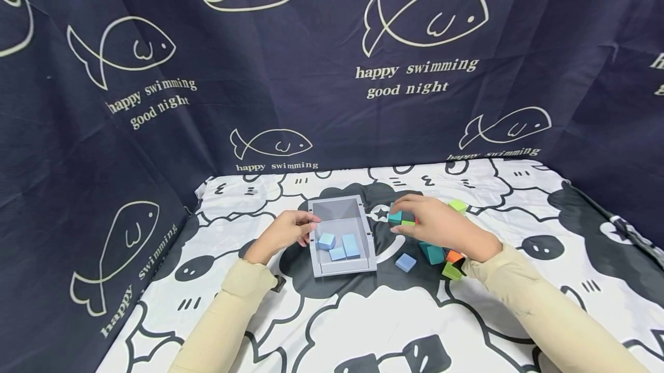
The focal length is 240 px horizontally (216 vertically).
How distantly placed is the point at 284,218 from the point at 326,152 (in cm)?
31.0

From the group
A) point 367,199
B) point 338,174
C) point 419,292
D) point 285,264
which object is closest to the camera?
point 419,292

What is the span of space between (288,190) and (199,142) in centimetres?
30.0

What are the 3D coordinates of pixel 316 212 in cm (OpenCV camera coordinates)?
(-2.3, 6.8, 57.4)

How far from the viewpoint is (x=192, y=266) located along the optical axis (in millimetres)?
544

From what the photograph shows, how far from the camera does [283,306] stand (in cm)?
45.6

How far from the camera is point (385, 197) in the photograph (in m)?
0.655

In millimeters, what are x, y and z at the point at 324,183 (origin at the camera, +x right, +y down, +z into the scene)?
(-6, -8, 724)

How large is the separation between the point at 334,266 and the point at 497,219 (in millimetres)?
401

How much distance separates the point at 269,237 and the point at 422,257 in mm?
315

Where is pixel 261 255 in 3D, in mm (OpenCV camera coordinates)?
(-108, 128, 407)

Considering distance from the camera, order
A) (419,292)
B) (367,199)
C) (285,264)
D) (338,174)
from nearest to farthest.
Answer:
(419,292)
(285,264)
(367,199)
(338,174)

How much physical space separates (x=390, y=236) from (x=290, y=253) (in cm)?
23.2

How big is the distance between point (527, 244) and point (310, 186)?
20.81 inches

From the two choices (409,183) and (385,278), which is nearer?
(385,278)

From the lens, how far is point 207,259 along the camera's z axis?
0.554 m

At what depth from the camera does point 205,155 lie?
0.736 m

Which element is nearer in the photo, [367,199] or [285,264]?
[285,264]

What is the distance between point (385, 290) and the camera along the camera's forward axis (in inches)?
18.13

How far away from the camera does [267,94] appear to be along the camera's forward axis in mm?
575

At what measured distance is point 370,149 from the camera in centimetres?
68.6

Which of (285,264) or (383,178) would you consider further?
(383,178)

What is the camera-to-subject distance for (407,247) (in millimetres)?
529
